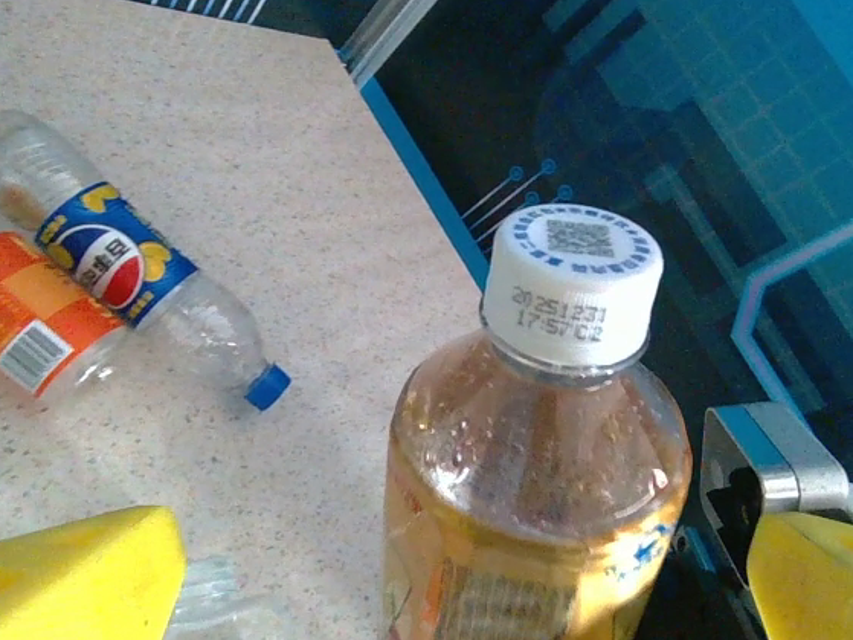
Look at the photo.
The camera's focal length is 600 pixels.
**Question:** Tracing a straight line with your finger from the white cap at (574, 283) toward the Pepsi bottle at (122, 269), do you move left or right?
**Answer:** left

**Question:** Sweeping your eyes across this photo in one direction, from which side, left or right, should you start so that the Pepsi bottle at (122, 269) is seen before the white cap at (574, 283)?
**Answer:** left

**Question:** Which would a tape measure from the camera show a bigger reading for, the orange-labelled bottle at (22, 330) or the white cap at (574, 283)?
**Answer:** the orange-labelled bottle

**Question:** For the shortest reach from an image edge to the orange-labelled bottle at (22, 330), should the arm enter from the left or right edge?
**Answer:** left

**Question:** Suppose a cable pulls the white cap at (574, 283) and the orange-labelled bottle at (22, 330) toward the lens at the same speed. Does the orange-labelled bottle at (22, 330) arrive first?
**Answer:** no

